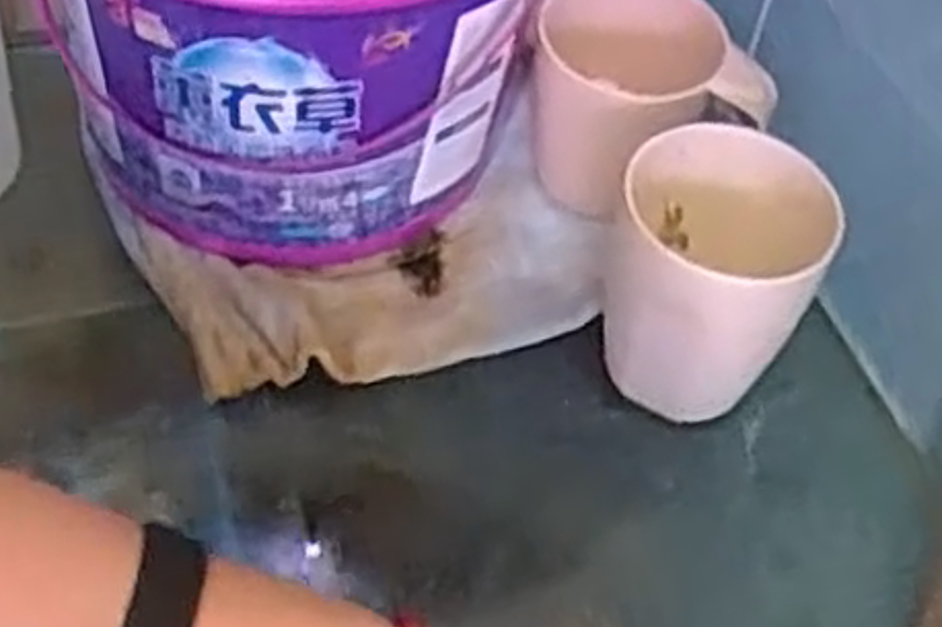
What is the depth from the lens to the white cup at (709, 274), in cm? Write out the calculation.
Edge pixels: (708, 122), (708, 422)
Actual size parallel to the image plane ≈ 11.4 cm
Apparent size = 422 − 122 = 300 px
Focal length ≈ 1390 px
Distance = focal length × actual size / apparent size = 1390 × 11.4 / 300 = 52.8 cm
